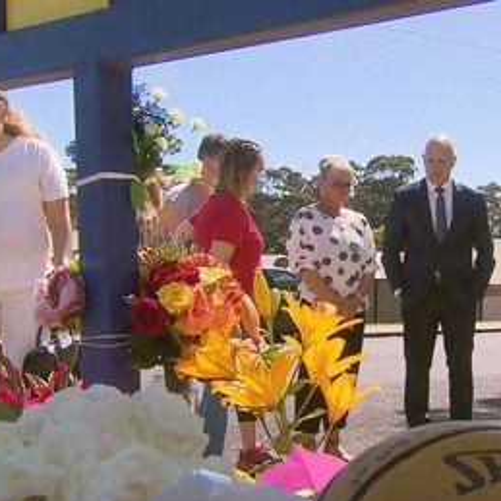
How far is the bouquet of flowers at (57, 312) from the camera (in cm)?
314.6
